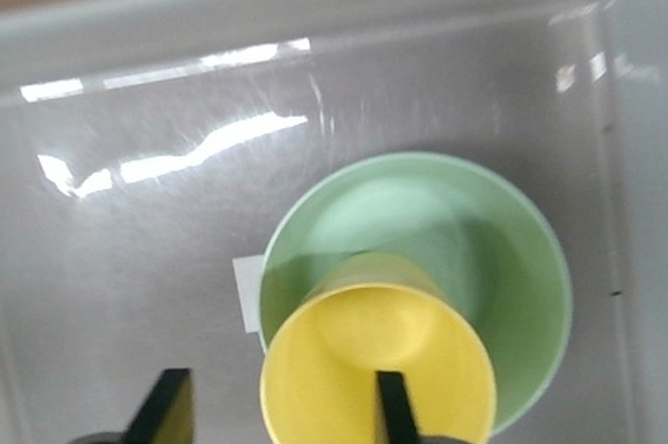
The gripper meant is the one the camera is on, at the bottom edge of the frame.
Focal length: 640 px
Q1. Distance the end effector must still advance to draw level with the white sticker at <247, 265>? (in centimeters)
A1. 12.9 centimeters

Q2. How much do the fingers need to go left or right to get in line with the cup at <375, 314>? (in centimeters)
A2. 3.5 centimeters to the right

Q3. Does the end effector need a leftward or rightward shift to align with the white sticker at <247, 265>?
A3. Left

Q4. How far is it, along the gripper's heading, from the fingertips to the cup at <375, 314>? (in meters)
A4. 0.120 meters

